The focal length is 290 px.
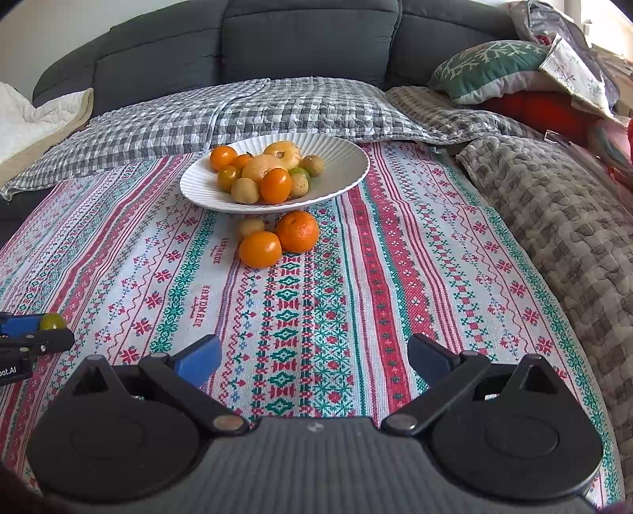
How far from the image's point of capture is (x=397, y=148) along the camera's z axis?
433 millimetres

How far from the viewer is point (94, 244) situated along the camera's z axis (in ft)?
0.93

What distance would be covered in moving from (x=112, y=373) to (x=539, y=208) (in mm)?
375

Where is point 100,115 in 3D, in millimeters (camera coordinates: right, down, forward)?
(-804, -574, 774)

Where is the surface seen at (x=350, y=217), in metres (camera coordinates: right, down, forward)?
(0.037, -0.051, 0.293)

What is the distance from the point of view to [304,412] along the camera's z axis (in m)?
0.15

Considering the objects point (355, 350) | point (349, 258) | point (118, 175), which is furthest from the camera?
point (118, 175)

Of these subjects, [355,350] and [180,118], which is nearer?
[355,350]

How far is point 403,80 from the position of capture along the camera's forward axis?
771 mm

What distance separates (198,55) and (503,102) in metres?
0.96

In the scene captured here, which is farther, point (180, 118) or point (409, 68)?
point (409, 68)

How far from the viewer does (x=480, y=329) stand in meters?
0.19

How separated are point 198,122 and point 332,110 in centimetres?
23.6

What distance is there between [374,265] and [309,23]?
0.90m

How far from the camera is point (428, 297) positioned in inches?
8.35

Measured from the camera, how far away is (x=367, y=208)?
29.2cm

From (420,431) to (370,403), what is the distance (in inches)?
4.30

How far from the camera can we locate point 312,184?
32.5 centimetres

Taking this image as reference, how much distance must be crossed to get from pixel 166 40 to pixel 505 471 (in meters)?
1.28

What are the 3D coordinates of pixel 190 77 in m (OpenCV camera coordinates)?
(-0.431, -0.666, 0.804)

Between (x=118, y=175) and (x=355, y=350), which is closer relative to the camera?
(x=355, y=350)

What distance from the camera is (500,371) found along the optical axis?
0.07m

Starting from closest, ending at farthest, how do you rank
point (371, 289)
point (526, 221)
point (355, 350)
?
1. point (355, 350)
2. point (371, 289)
3. point (526, 221)
